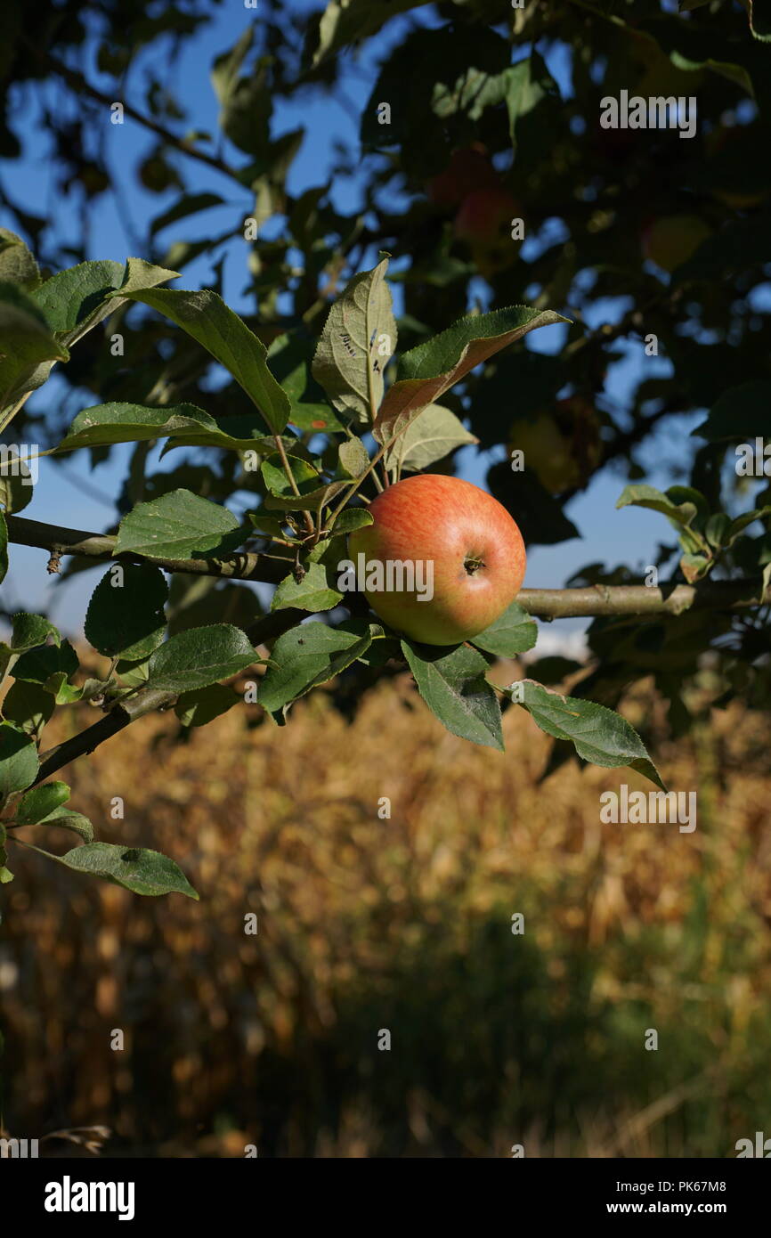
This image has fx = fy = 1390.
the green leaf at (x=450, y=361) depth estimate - 0.56 m
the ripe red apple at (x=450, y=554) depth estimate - 0.57 m
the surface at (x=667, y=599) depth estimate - 0.68 m
